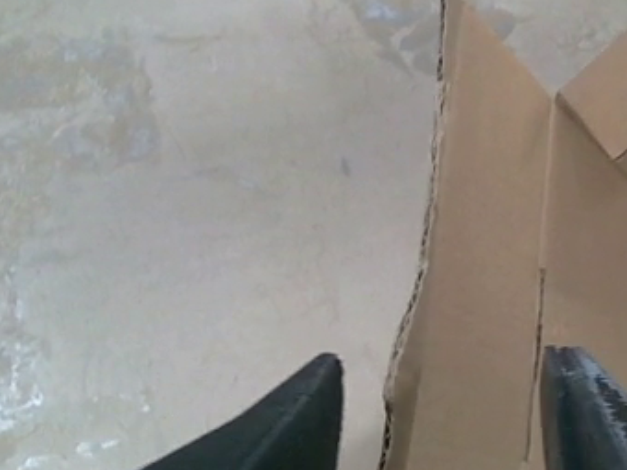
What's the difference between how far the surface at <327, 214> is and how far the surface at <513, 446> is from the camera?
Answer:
Along the optical axis, the surface at <327, 214> is offset behind the surface at <513, 446> by 21.4 centimeters.
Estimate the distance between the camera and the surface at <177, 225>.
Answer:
Looking through the camera, the surface at <177, 225> is about 42.2 centimeters away.
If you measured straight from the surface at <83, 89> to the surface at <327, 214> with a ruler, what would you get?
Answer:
A string stretched from the surface at <83, 89> to the surface at <327, 214> would measure 13.9 centimeters.
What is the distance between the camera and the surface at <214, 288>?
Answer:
By my estimate, the surface at <214, 288> is 41.3 centimeters from the camera.
